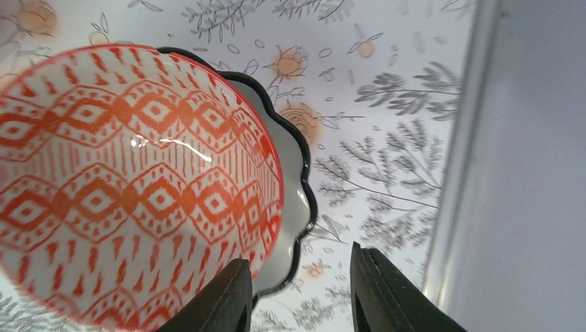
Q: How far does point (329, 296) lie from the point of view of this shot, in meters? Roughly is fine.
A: about 0.21 meters
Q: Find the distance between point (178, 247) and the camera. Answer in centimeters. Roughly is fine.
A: about 15 centimeters
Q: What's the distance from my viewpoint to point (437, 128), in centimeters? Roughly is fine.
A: about 20 centimeters
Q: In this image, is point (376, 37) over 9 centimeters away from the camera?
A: yes
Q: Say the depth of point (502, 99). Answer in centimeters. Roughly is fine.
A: about 20 centimeters
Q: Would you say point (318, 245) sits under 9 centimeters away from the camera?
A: no
